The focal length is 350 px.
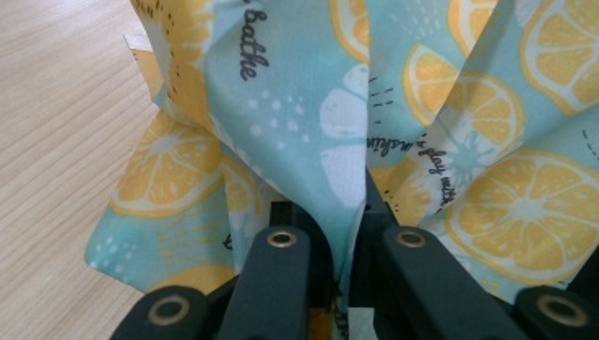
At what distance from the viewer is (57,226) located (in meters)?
0.164

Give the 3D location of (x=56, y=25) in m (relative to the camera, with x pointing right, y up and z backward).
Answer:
(-0.180, 0.107, -0.251)

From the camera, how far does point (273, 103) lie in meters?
0.078

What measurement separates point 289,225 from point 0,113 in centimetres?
21.6

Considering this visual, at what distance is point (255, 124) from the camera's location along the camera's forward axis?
3.07 inches

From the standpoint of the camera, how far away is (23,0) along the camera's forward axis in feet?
0.878

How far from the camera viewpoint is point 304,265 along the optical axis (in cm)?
6.5

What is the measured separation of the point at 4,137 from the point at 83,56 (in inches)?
2.92

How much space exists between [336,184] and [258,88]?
27 mm

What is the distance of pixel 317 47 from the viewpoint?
0.079 m

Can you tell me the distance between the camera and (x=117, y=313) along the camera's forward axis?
5.69 inches

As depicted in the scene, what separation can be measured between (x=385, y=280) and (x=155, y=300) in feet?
0.144

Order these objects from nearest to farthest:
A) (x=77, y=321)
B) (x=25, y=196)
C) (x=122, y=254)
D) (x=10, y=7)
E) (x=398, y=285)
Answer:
(x=398, y=285) → (x=122, y=254) → (x=77, y=321) → (x=25, y=196) → (x=10, y=7)

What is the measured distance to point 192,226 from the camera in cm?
12.0

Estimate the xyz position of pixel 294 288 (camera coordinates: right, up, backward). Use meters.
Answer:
(-0.001, -0.020, -0.059)

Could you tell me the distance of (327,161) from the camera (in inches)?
3.09

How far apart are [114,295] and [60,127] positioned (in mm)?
109

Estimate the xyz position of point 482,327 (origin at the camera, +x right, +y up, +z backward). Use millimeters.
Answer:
(26, -22, -50)

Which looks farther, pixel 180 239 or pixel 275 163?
pixel 180 239

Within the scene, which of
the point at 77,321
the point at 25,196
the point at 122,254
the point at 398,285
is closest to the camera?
the point at 398,285

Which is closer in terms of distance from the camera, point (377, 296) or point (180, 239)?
point (377, 296)

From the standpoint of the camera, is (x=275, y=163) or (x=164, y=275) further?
(x=164, y=275)
